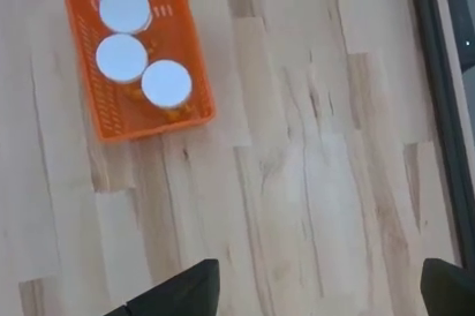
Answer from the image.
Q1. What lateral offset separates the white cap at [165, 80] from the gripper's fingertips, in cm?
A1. left: 12.2 centimetres

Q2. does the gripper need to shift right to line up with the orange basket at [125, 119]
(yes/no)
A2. no

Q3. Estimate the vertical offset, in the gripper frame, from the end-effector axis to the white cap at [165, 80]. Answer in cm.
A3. up: 4.6 centimetres

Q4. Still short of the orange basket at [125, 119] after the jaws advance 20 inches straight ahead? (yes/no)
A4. no

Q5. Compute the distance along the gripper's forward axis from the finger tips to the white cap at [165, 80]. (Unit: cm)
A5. 27.1 centimetres

